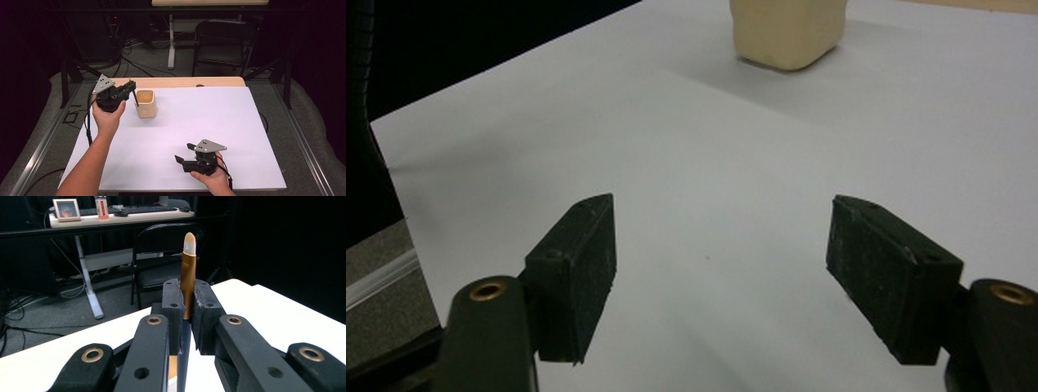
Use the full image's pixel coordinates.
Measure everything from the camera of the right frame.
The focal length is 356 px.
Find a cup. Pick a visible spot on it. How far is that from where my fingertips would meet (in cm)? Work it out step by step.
Where the fingertips would meet: at (719, 216), depth ≈ 11.2 cm
Cup: at (787, 31), depth ≈ 27.8 cm
Forward = object depth - fingertip depth = 27.8 - 11.2 = 16.6 cm
Right of the fingertips ≈ 6.7 cm
Down from the fingertips ≈ -13.5 cm
Straight-line distance = √(forward² + right² + down²) = √(16.6² + 6.7² + (-13.5)²) = 22.4 cm
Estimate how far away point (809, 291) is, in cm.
16.7
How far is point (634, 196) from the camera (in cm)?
23.3
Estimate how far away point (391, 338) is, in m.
1.033
